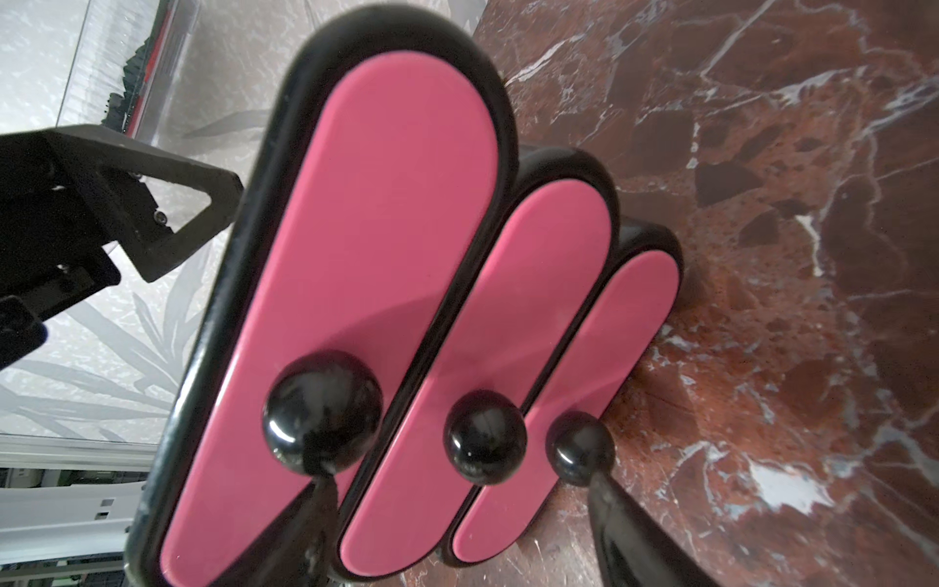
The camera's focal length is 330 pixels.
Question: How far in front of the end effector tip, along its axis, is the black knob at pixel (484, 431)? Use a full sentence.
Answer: Along where the gripper points, the separation between its tips and the black knob at pixel (484, 431) is 0.7 in.

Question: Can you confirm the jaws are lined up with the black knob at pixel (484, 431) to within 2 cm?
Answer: yes

